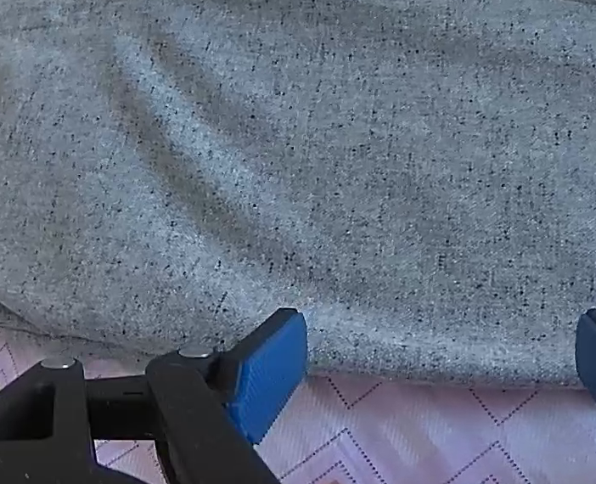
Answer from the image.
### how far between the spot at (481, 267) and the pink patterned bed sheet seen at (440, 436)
6.7 cm

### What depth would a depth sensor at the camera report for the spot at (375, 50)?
27.6 cm

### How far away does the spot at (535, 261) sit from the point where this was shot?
23.1 cm

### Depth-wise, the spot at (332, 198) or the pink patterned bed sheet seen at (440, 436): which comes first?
the pink patterned bed sheet seen at (440, 436)

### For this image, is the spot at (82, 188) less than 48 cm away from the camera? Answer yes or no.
yes

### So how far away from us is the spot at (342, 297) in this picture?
24.5 cm

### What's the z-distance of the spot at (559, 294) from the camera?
22.5 cm

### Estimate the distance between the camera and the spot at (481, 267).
23.6 cm

